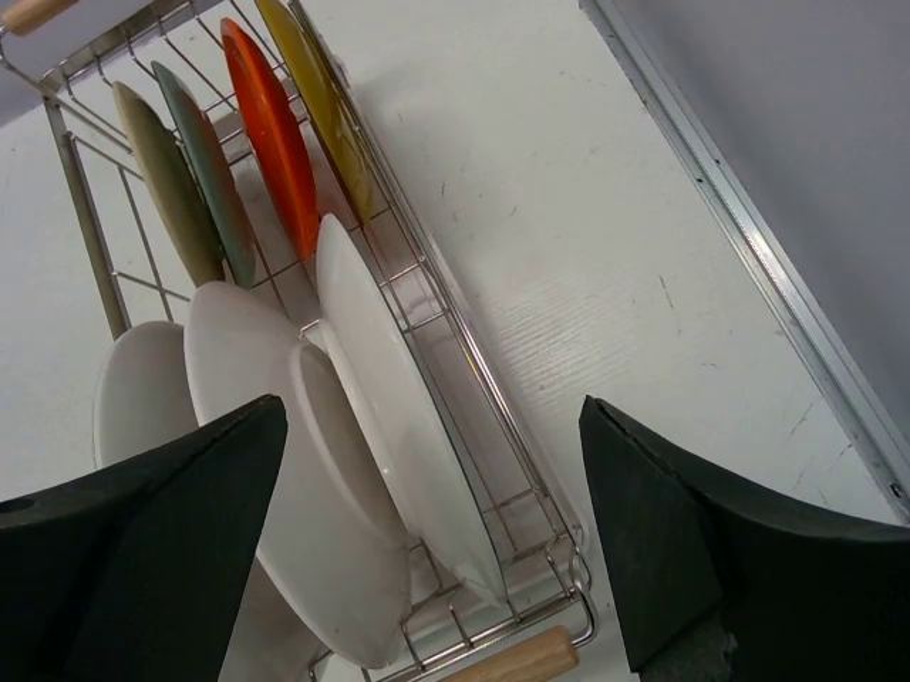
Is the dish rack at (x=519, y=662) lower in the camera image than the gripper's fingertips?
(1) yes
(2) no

(1) yes

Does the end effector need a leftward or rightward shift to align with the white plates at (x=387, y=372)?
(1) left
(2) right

(1) left

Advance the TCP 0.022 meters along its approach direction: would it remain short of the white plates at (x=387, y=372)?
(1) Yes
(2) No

(1) Yes

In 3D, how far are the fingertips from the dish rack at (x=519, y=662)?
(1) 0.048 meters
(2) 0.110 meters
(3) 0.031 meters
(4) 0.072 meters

(2) 0.110 meters

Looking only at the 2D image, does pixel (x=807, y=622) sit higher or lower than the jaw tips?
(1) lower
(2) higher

(1) lower

